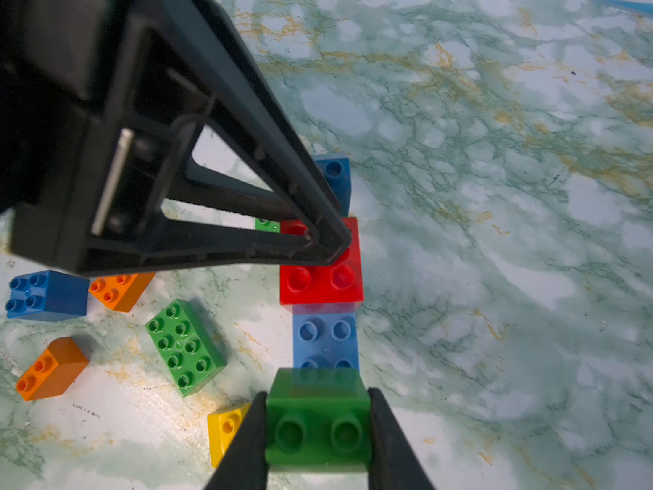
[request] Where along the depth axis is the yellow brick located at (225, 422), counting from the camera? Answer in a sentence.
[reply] The image puts the yellow brick located at (225, 422) at a depth of 0.187 metres.
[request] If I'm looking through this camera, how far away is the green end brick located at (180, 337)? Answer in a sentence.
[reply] The camera is separated from the green end brick located at (180, 337) by 0.217 metres.
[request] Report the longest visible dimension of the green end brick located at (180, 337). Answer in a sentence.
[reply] Taking its longest dimension, the green end brick located at (180, 337) measures about 0.062 metres.
